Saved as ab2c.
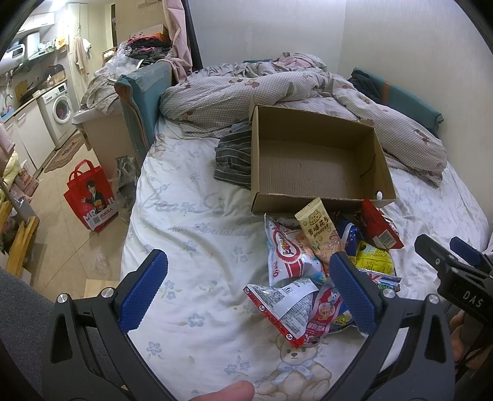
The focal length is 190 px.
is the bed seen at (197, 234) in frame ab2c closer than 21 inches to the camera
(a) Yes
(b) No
(a) Yes
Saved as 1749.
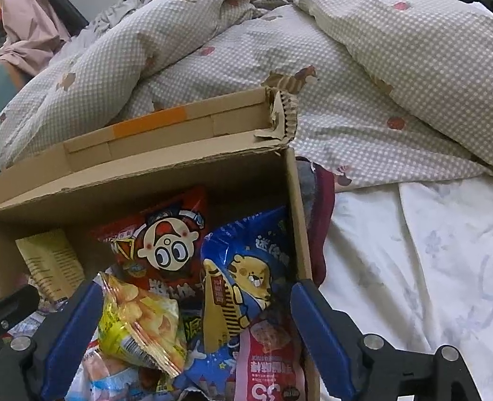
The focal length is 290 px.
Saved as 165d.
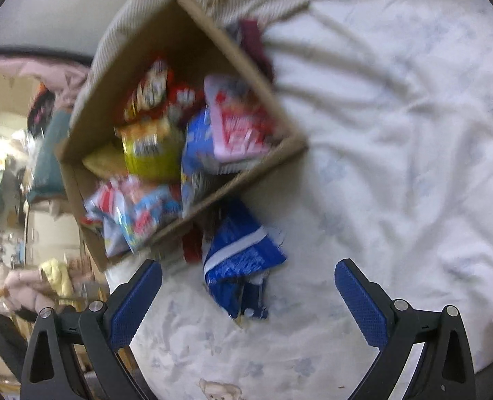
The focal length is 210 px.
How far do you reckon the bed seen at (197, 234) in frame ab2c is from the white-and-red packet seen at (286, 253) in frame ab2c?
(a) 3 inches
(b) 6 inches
(b) 6 inches
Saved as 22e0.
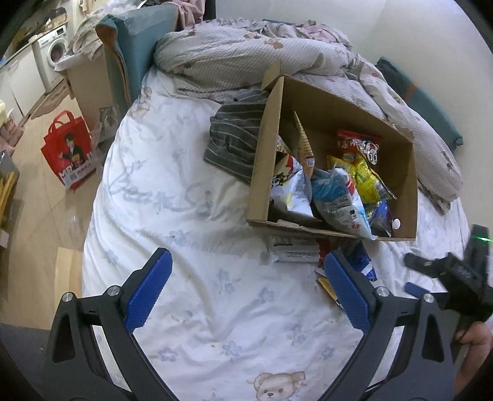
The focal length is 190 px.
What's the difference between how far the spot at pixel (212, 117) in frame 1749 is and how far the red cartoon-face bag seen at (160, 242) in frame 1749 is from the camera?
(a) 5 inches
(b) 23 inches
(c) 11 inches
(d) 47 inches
(a) 5 inches
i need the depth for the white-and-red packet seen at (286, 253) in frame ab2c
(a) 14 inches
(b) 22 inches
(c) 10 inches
(c) 10 inches
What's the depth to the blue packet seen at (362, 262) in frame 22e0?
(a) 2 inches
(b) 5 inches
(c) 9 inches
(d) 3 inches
(c) 9 inches
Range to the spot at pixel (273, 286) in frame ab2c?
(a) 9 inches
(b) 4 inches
(a) 9 inches
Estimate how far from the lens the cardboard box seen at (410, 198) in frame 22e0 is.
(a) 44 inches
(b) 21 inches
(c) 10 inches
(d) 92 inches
(c) 10 inches
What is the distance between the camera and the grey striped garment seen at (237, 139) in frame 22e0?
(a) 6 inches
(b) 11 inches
(b) 11 inches
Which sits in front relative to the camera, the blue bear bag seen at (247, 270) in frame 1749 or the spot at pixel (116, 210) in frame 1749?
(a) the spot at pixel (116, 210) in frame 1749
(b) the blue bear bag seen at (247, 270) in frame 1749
(b) the blue bear bag seen at (247, 270) in frame 1749
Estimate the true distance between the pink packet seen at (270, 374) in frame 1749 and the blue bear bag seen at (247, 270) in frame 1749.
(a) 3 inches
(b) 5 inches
(a) 3 inches
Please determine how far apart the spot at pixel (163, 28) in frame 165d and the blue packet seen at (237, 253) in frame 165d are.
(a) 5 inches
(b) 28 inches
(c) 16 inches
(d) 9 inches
(d) 9 inches
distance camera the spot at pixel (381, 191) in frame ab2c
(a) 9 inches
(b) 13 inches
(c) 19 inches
(b) 13 inches
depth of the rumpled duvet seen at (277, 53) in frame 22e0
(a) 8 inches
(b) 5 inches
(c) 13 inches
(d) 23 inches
(c) 13 inches
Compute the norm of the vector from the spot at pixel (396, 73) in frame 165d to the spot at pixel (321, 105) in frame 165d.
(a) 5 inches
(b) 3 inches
(b) 3 inches
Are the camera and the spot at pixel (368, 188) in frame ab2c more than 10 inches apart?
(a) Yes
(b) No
(a) Yes
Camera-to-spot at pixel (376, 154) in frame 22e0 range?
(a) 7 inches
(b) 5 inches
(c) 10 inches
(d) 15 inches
(c) 10 inches
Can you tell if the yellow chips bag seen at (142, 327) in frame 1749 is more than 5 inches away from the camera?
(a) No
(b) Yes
(b) Yes
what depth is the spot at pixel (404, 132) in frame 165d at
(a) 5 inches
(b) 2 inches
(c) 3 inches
(a) 5 inches
